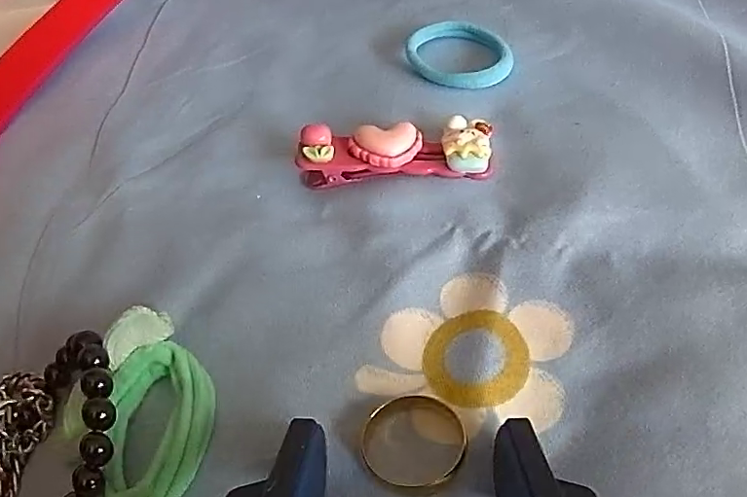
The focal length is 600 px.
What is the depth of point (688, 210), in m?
0.153
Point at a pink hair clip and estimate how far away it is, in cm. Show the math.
Position in the image: (373, 152)
Edges: (295, 157), (491, 146)
Apparent size = √((491 - 295)² + (157 - 146)²) = 196 px
True size ≈ 5.8 cm
Depth = focal length · true size / apparent size = 600 · 5.8 / 196 = 17.8 cm
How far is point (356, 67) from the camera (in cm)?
21.5
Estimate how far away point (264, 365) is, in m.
0.141
